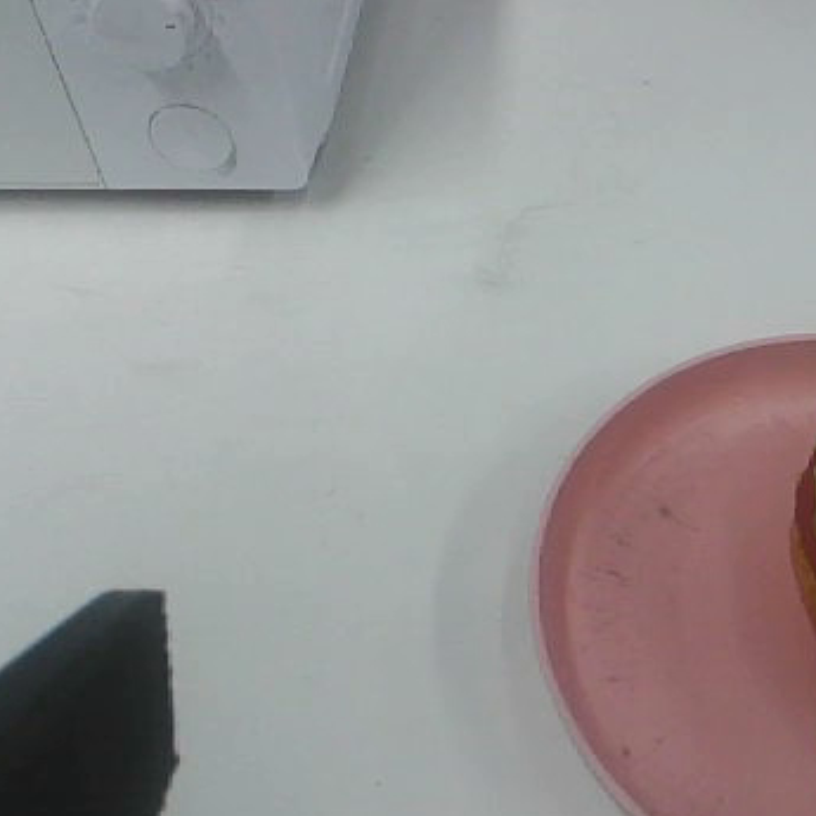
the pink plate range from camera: 0.38 metres.
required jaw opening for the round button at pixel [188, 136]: 0.04 metres.
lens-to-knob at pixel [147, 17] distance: 0.45 metres.
